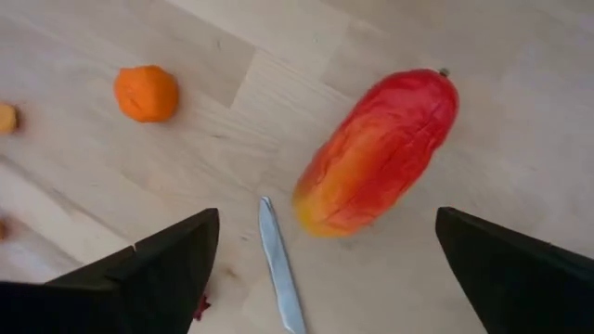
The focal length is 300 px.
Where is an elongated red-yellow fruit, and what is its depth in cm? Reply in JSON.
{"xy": [376, 153], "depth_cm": 15.1}
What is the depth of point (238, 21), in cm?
21.5
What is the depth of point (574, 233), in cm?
18.1
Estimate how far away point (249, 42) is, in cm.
21.4
